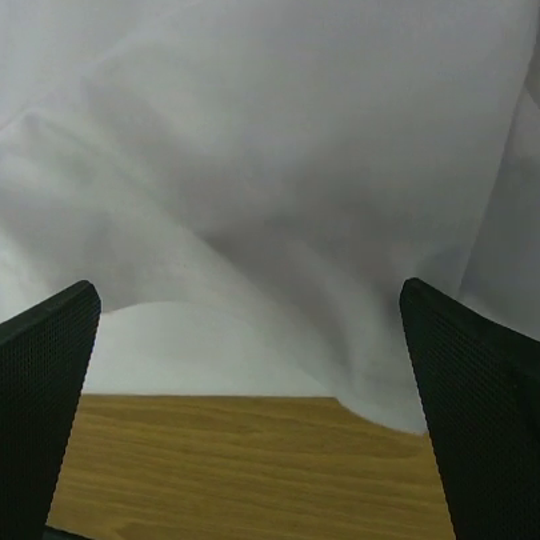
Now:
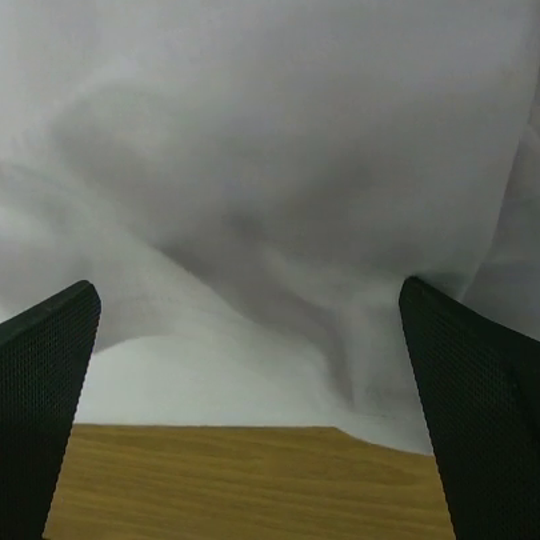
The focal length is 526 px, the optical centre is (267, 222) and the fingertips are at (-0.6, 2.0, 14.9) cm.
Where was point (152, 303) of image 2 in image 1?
[171, 268]
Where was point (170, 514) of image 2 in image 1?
[168, 494]
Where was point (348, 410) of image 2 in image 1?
[349, 390]
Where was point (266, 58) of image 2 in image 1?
[290, 22]
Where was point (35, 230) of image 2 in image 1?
[65, 189]
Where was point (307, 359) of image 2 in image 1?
[313, 338]
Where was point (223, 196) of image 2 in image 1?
[242, 165]
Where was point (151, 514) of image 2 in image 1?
[149, 494]
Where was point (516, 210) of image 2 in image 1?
[513, 171]
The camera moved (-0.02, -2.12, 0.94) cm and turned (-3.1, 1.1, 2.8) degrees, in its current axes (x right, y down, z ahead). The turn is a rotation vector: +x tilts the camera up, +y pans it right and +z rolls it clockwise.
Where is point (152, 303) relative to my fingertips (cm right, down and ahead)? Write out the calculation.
In image 1: (171, 268)
Lens distortion: small
Without the rotation = (171, 268) rotated by (3.1, -1.1, -2.8) degrees = (163, 244)
Disparity in y = 244 - 303 = -59 px
Pixels from centre = 244 - 222 = 22 px
Depth = (focal length * move down - pixels from centre * move ahead) / disparity = (526 * (-2.12) - 22 * 0.94) / (-59) = (-1115.12 - 20.68) / (-59) = -1135.8 / (-59) = 19.3 cm
Right of the camera = (x - centre x) * depth / focal length = (152 - 267) * 19.3 / 526 = -4.2 cm
Down from the camera = (y - centre y) * depth / focal length = (303 - 222) * 19.3 / 526 = 3.0 cm
Offset = (right, down, depth) - fingertips = (-4.2, 3.0, 19.3) - (-0.6, 2.0, 14.9) = (-3.6, 1.0, 4.4) cm
Between the fingers? no
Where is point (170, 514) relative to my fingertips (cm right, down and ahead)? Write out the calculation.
In image 1: (168, 494)
Lens distortion: small
Without the rotation = (168, 494) rotated by (3.1, -1.1, -2.8) degrees = (173, 464)
Disparity in y = 464 - 514 = -50 px
Pixels from centre = 464 - 222 = 242 px
Depth = (focal length * move down - pixels from centre * move ahead) / disparity = (526 * (-2.12) - 242 * 0.94) / (-50) = (-1115.12 - 227.48) / (-50) = -1342.6 / (-50) = 26.9 cm
Right of the camera ~ -5.1 cm
Down from the camera ~ 15.1 cm
Offset = (right, down, depth) - fingertips = (-5.1, 15.1, 26.9) - (-0.6, 2.0, 14.9) = (-4.5, 13.1, 12.0) cm
Between the fingers? no
